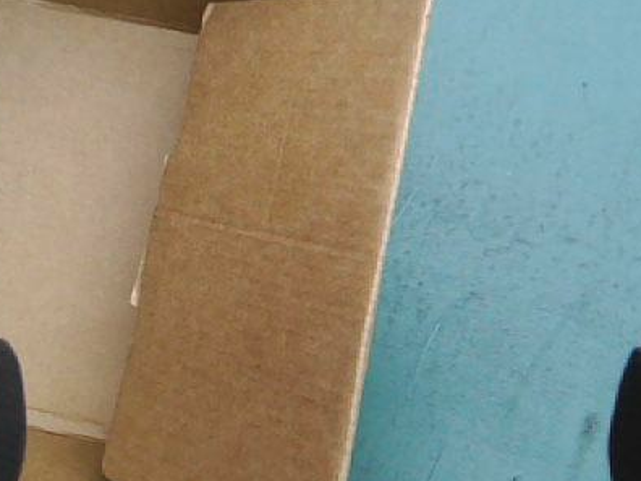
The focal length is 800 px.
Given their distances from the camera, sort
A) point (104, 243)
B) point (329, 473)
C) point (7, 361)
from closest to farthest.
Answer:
1. point (7, 361)
2. point (329, 473)
3. point (104, 243)

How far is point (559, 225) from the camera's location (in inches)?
13.65

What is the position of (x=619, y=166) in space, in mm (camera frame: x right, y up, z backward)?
(130, 33, -350)

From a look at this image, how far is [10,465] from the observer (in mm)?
119

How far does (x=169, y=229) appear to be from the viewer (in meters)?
0.280

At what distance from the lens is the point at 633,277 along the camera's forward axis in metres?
0.344

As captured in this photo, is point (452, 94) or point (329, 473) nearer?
point (329, 473)

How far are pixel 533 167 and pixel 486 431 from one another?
0.373 feet

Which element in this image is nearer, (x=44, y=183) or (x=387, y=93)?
(x=387, y=93)

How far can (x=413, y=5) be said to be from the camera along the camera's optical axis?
23.1 centimetres

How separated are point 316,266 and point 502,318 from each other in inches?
5.27

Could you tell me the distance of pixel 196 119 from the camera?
28.4 centimetres

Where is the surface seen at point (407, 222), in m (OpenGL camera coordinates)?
(0.038, 0.008, -0.347)

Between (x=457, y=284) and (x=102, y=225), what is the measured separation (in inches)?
6.00

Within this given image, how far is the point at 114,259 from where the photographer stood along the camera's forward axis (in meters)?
0.336

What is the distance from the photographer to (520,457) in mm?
335

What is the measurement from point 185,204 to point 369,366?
11.2 cm

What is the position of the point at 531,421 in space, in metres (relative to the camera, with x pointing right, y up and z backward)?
(0.087, -0.074, -0.336)

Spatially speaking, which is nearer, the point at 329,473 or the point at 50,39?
the point at 329,473

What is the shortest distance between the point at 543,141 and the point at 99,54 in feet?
0.649

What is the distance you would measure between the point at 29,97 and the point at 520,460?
0.837 ft

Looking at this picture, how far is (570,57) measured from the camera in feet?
1.171

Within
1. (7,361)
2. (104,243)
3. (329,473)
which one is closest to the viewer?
(7,361)
